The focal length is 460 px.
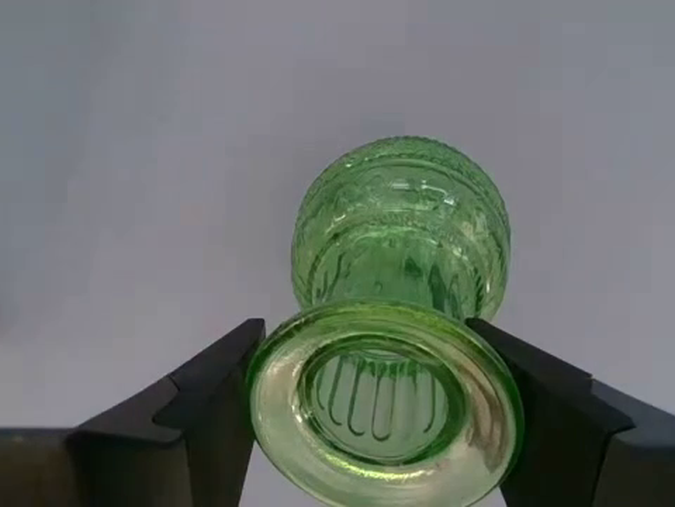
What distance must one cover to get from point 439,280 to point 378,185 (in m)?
0.035

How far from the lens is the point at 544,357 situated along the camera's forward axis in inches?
3.36

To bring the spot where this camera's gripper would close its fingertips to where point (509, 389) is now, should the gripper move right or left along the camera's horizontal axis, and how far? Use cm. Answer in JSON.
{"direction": "right", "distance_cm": 2.4}

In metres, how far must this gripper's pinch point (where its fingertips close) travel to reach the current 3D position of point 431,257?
0.026

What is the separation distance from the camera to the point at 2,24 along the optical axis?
199mm

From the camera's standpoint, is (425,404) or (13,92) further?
(13,92)

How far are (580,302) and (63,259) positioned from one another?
0.849 ft

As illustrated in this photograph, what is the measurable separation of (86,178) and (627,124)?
258 mm

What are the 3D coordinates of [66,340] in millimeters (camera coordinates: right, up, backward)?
(-139, -44, -226)

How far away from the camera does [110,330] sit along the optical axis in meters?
0.226

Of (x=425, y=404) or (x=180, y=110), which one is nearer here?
(x=425, y=404)

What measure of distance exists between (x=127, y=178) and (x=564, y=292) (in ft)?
0.728

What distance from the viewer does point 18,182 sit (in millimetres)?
211

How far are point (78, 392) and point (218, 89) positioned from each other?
6.72 inches

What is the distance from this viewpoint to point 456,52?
210 mm

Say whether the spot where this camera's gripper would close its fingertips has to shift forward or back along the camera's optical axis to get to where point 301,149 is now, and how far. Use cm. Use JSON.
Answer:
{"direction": "forward", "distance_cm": 10.5}

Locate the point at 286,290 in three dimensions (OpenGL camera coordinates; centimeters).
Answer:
(-2.6, -1.9, -22.5)

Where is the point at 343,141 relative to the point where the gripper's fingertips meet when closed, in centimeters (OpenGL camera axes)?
(-0.3, 7.3, -10.5)

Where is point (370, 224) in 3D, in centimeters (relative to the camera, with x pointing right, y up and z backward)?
(0.8, 0.8, -12.0)

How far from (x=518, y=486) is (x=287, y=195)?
0.163m

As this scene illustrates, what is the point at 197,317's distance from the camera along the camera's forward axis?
22.6cm

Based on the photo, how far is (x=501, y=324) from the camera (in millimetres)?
233

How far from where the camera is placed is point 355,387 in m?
0.084

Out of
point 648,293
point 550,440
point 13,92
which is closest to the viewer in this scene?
point 550,440

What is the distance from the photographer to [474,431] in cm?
8.1

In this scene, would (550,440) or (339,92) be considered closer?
(550,440)

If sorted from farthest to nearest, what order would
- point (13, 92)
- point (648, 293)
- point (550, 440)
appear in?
point (648, 293) > point (13, 92) > point (550, 440)
